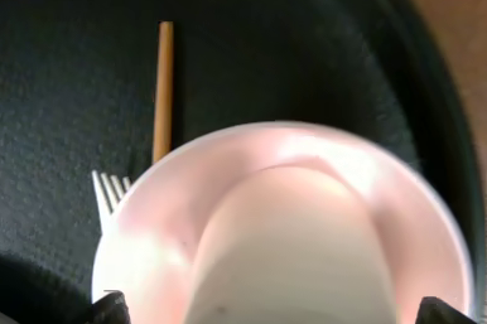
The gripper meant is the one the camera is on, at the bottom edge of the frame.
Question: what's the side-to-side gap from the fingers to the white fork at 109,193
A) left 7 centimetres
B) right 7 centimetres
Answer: A

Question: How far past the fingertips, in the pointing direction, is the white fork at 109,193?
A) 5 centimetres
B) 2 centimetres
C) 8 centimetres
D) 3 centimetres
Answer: C

